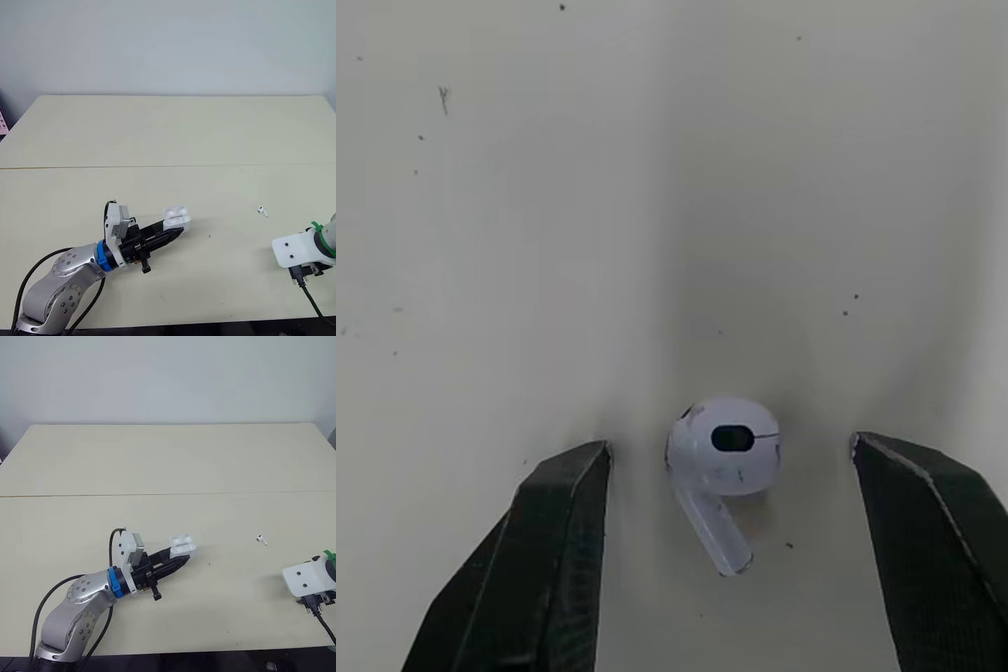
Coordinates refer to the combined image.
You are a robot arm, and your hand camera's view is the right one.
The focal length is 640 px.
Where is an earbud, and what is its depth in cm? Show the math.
Location: (721, 448)
Edges: (698, 535), (739, 399)
Size in the image = sqrt((739 - 698)^2 + (535 - 399)^2) = 142 px
Real size ≈ 2.3 cm
Depth = focal length * real size / size in the image = 640 * 2.3 / 142 = 10.4 cm
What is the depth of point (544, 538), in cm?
7.1
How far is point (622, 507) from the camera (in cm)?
10.6
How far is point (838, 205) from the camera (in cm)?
9.6
